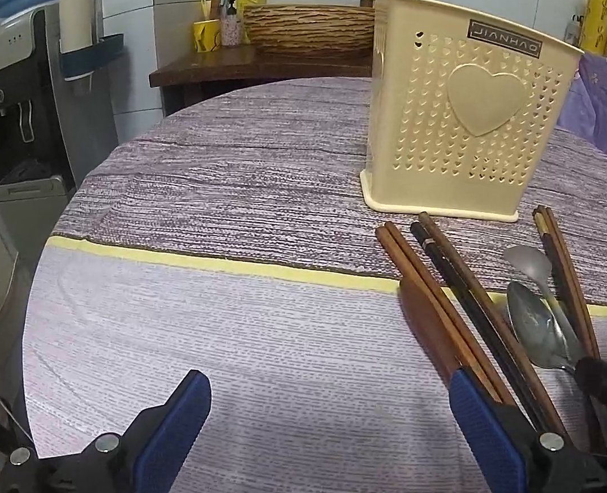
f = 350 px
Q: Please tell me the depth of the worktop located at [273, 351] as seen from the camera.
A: Looks like 16.4cm.
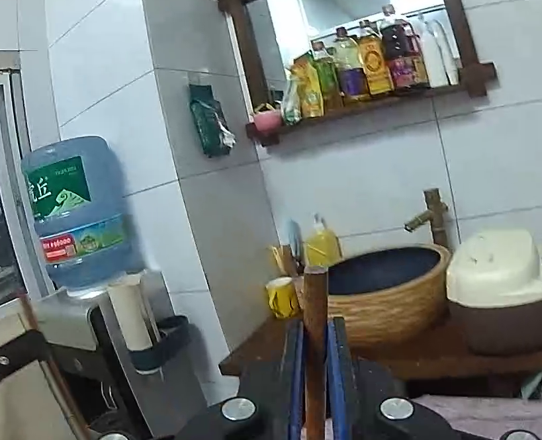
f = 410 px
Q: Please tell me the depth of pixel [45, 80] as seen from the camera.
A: Looks like 120.4cm.
